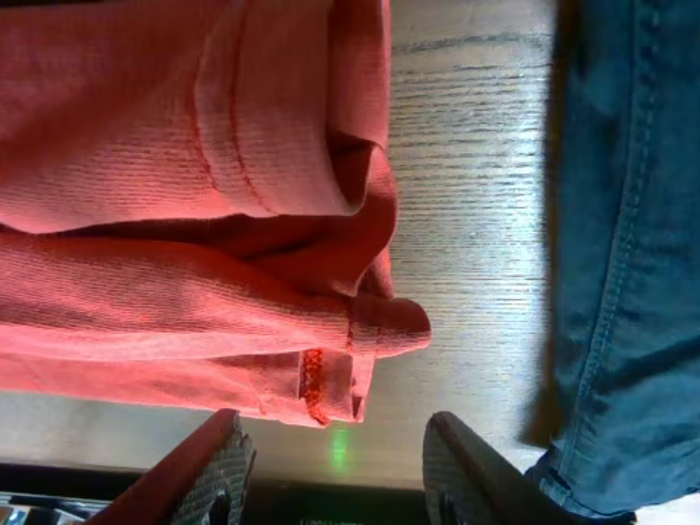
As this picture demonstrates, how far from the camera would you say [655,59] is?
0.223ft

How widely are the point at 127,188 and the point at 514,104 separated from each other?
0.075m

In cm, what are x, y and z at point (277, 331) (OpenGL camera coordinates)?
(-1.7, -1.6, -10.9)

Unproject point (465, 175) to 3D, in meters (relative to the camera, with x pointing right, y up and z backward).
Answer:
(0.026, 0.020, -0.109)

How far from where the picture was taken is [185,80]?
0.230ft

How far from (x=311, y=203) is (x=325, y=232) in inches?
1.11

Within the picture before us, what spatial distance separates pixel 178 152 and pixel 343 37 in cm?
3.2

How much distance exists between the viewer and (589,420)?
139 millimetres

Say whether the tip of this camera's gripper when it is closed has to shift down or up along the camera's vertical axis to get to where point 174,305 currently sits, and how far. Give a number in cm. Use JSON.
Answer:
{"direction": "up", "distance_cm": 2.5}

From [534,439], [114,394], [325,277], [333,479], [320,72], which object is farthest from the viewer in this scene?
[333,479]

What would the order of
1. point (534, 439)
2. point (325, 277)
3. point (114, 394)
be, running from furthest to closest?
1. point (534, 439)
2. point (114, 394)
3. point (325, 277)

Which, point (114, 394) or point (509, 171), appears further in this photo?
point (114, 394)

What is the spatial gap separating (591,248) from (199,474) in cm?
8.7

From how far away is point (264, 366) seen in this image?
0.518 ft

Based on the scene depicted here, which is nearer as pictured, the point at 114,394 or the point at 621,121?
the point at 621,121

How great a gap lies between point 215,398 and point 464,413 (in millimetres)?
108

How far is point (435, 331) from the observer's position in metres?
0.161

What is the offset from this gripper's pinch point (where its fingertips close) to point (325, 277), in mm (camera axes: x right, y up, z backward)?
(-1, 31, -6)

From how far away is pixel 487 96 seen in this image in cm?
9.4

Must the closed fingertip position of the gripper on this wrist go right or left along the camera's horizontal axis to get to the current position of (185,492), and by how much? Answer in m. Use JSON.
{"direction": "left", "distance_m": 0.018}

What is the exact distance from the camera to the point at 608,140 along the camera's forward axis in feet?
0.269

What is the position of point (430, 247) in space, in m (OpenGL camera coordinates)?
(0.022, 0.004, -0.129)

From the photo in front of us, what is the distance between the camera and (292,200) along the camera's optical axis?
75 millimetres

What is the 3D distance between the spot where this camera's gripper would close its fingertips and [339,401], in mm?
69

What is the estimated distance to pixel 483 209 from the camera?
117 mm

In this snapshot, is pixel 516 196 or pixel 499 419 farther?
pixel 499 419

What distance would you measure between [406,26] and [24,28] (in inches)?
2.59
